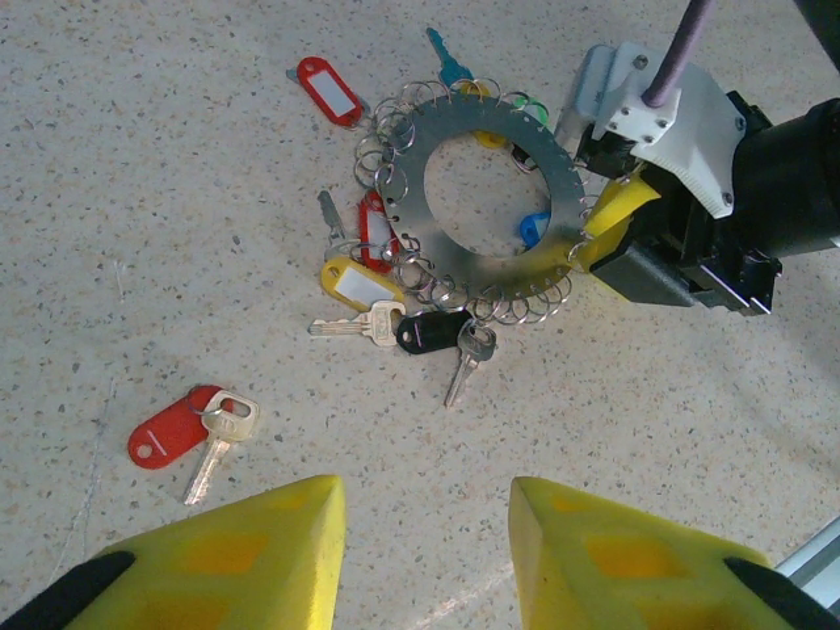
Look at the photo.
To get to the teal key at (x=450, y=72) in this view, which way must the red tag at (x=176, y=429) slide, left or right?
right
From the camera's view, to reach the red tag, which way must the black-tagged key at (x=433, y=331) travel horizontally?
left
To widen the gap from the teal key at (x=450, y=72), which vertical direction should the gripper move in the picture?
down
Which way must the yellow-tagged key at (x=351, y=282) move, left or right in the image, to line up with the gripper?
right
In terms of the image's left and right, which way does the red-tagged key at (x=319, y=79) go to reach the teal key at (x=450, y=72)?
right
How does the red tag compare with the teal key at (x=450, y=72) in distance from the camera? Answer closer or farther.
closer
